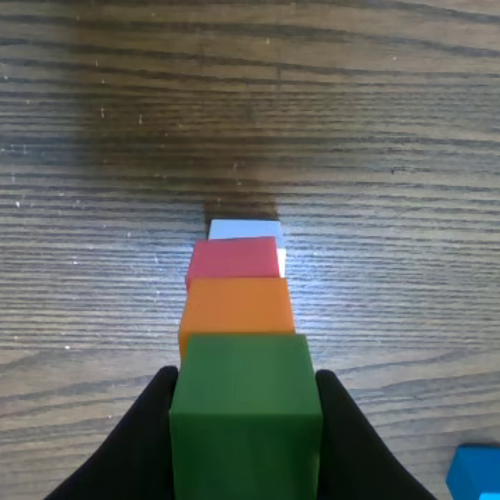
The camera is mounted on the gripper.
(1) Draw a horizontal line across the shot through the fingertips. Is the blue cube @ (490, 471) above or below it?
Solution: below
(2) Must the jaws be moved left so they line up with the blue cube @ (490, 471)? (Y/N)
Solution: N
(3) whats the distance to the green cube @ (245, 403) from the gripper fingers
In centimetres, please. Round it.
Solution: about 2 centimetres
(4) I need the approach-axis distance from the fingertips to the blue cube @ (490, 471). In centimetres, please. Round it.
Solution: about 6 centimetres
